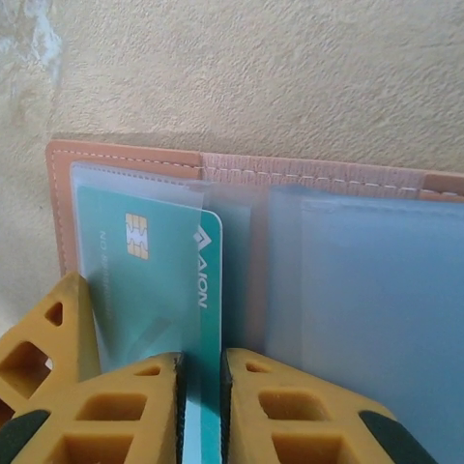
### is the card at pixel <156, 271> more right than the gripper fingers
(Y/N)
N

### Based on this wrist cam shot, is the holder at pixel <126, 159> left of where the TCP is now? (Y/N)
Y

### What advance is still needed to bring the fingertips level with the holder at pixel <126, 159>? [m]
0.03

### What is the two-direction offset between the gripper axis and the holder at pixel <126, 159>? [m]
0.02 left; 0.04 up

